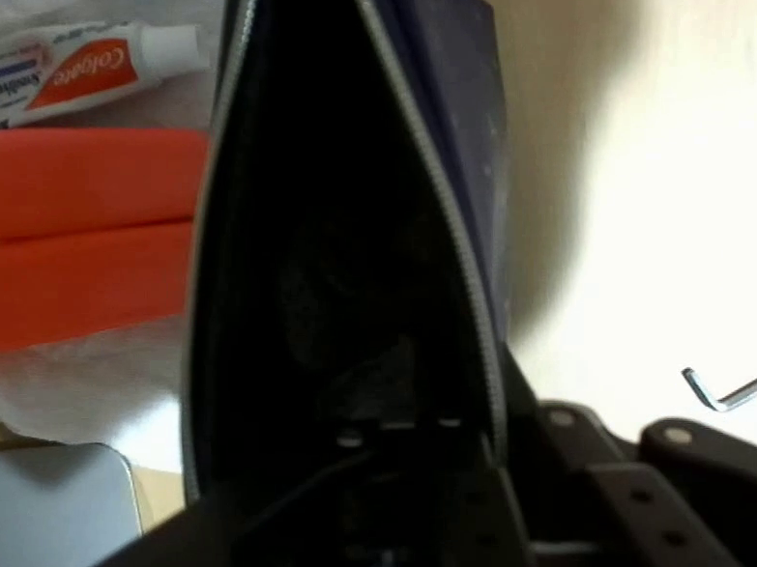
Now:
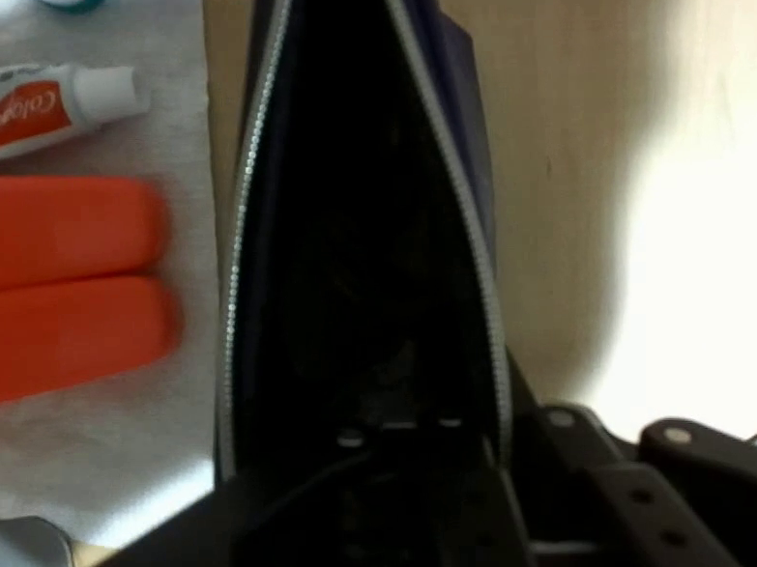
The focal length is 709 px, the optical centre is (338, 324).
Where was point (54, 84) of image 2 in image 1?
[122, 42]
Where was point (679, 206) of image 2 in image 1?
[701, 161]
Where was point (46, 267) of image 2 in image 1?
[113, 213]
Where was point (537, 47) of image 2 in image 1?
[572, 9]
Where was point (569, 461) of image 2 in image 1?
on the gripper
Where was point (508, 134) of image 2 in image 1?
[542, 92]
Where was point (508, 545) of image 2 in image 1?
on the gripper
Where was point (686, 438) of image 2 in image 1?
on the gripper
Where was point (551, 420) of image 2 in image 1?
on the gripper
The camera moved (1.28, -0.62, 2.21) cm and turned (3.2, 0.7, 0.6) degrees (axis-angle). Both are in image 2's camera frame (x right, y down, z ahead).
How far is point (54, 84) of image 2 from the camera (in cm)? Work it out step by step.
Same point in image 1: (122, 42)
Lens distortion: small
With the camera's turn undone = (122, 42) rotated by (-3.2, -0.7, -0.6) degrees = (114, 88)
Shift in x = 114 - 54 = 60 px
Pixels from centre = 114 - 338 = -224 px
Depth = (focal length * move right - pixels from centre * move ahead) / shift = (709 * 1.28 - (-224) * 2.21) / 60 = (907.52 - (-495.04)) / 60 = 1402.56 / 60 = 23.4 cm
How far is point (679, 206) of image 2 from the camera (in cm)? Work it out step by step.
Same point in image 1: (701, 161)
Lens distortion: small
With the camera's turn undone = (701, 161) rotated by (-3.2, -0.7, -0.6) degrees = (685, 199)
Shift in y = 199 - 206 = -7 px, too small to triangulate
Depth ≈ 24.7 cm
